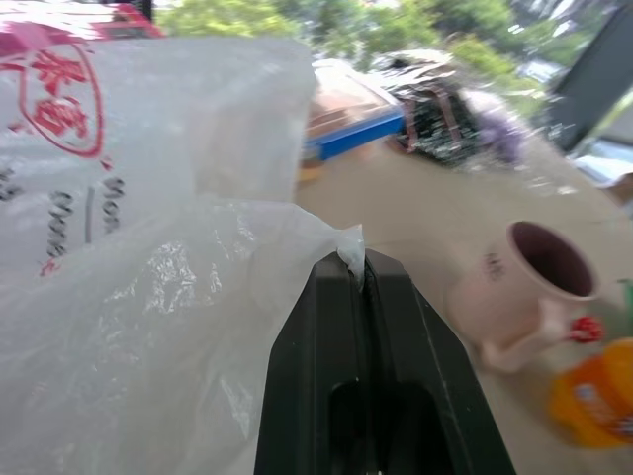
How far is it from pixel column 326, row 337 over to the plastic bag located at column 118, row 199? 12.0 cm
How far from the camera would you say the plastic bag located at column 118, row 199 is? 14.9 cm
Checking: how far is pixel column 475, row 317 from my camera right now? 31.9 cm
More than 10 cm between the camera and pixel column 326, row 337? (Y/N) N
